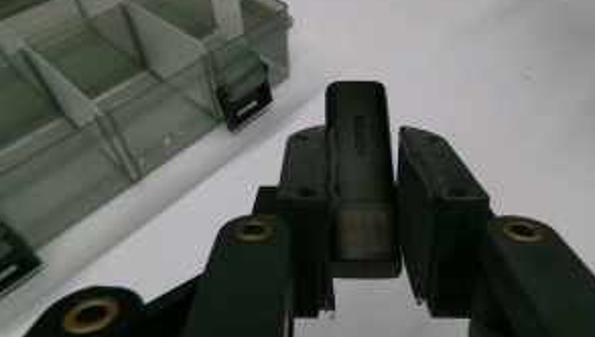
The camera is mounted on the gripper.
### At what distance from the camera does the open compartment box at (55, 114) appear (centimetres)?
around 22.2 centimetres

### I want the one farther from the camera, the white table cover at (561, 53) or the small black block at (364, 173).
the white table cover

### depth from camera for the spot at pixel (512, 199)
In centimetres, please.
around 18.1 centimetres

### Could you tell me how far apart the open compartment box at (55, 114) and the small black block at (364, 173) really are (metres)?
around 0.181 metres

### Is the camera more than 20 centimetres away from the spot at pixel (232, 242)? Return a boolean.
false

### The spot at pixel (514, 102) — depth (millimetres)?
around 218 millimetres

